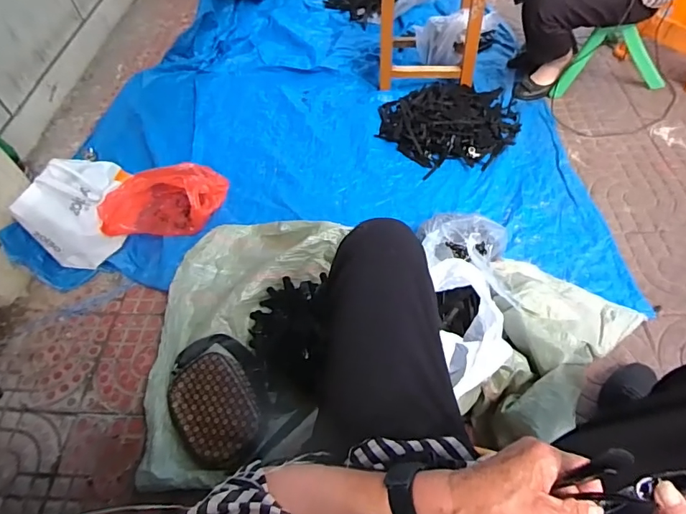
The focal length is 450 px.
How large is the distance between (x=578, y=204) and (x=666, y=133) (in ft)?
1.446

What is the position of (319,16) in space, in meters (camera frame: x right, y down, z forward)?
(-0.097, -0.989, 1.853)

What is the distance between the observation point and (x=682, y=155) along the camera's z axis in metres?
1.291

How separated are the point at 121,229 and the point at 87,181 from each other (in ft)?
0.532

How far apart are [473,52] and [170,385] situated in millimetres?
1292

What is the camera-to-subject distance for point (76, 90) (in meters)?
1.610

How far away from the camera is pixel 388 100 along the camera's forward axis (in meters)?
1.520

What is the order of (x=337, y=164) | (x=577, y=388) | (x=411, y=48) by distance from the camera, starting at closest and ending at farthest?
(x=577, y=388), (x=337, y=164), (x=411, y=48)

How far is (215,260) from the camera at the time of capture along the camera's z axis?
115.2 cm

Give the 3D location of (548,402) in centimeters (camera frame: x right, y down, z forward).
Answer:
(33.5, 23.7, 73.3)

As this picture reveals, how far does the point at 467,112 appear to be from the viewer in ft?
4.649

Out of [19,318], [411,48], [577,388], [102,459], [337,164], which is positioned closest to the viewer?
[577,388]

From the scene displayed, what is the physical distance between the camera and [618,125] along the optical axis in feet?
4.548

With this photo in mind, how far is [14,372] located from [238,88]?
111.2 centimetres

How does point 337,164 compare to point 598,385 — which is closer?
point 598,385

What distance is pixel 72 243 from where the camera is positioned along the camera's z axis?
1128mm

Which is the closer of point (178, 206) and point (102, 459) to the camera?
point (102, 459)

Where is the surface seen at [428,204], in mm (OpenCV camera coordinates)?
(238, -145, 1250)

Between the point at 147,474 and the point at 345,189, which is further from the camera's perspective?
the point at 345,189

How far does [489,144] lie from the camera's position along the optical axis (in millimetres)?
1356

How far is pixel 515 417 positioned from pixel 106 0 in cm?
207.7

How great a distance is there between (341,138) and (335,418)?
3.534 feet

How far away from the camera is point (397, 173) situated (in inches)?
53.11
